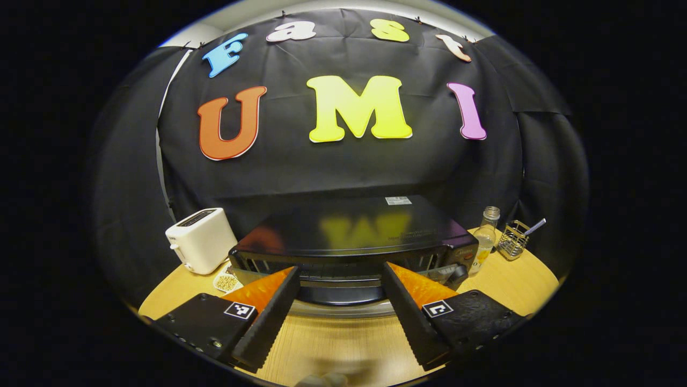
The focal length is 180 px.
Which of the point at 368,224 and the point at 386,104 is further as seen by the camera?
the point at 386,104

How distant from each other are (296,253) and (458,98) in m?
0.747

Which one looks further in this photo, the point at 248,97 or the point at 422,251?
the point at 248,97

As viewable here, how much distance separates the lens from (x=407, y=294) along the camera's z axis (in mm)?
88

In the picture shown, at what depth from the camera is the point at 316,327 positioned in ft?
0.704

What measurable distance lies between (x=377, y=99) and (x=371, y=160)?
9.41 inches

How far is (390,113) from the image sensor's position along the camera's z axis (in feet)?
1.547

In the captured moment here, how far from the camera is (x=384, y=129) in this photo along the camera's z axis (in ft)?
1.580

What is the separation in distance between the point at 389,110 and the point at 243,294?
1.941 ft

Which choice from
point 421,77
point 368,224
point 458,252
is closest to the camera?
point 458,252

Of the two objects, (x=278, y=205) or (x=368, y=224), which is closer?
(x=368, y=224)

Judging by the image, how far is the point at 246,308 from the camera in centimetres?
6.2

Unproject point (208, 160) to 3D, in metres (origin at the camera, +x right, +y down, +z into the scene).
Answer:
(-0.495, -0.155, 0.482)

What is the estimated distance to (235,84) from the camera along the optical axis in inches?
16.75

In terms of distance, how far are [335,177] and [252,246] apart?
0.366m

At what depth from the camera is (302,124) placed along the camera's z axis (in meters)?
0.478

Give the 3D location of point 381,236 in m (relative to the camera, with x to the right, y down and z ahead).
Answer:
(0.046, 0.051, 0.189)

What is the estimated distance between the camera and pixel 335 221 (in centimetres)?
24.7

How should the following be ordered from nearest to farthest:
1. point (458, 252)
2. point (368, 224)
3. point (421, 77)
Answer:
point (458, 252) < point (368, 224) < point (421, 77)

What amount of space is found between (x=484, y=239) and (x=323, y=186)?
45.1 cm

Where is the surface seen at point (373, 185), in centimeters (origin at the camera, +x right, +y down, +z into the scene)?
(9.6, -4.2, 51.3)

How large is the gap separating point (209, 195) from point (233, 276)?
376 mm

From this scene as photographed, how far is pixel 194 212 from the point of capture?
538 mm
